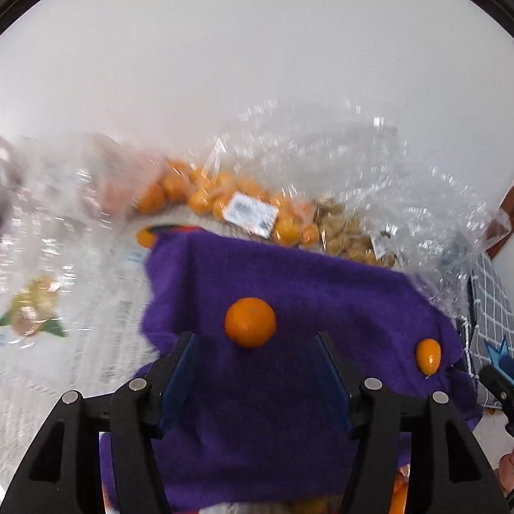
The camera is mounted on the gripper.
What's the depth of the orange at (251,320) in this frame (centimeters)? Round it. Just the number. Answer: 18
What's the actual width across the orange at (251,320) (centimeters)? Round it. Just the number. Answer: 4
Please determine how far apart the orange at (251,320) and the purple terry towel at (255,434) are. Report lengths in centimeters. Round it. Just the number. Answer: 9
